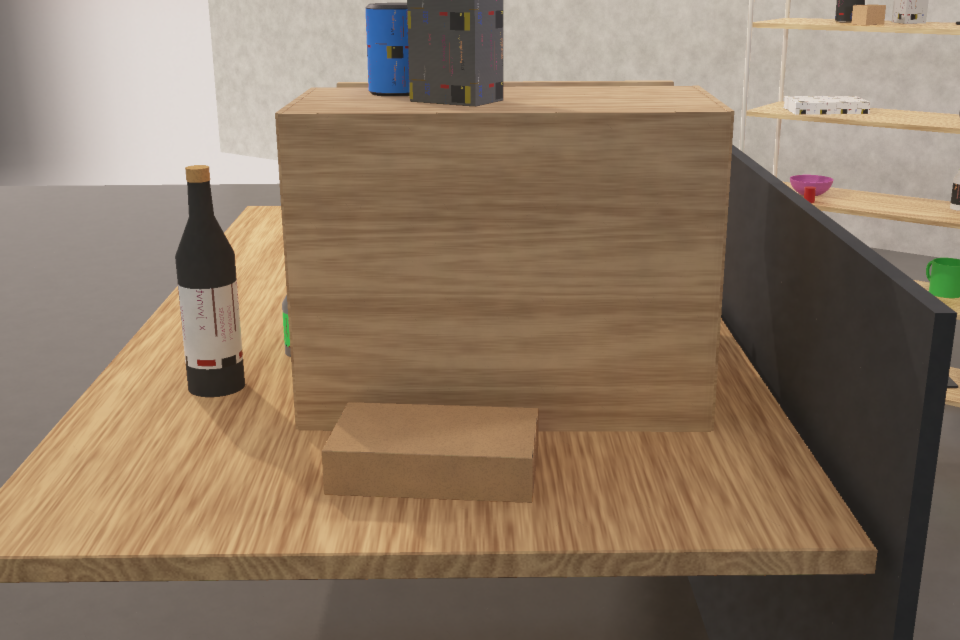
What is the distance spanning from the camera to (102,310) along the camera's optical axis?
12.640ft

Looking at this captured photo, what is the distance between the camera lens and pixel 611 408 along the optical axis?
53.00 inches

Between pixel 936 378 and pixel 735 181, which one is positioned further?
pixel 735 181

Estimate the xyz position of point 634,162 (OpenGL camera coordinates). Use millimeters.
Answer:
(174, 178, -1250)

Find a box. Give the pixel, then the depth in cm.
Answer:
(433,452), 118.0 cm

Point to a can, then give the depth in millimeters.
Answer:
(387,49), 1358 millimeters

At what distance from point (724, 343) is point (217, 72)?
5.624 metres

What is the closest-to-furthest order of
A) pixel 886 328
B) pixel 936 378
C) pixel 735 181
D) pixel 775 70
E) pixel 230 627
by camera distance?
1. pixel 936 378
2. pixel 886 328
3. pixel 735 181
4. pixel 230 627
5. pixel 775 70

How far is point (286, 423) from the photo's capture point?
4.549ft

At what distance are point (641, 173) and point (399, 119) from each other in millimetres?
280

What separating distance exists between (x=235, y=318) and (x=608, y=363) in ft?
1.634

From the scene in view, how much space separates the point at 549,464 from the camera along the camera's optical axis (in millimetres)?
1271

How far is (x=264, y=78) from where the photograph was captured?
254.73 inches

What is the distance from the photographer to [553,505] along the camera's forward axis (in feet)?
3.862

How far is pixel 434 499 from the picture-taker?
1192mm

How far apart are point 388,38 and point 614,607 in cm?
121.3

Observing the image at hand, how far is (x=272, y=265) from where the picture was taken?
2.083m

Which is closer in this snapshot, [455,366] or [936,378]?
[936,378]

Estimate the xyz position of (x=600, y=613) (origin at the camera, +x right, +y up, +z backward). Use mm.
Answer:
(226, -550, -2075)
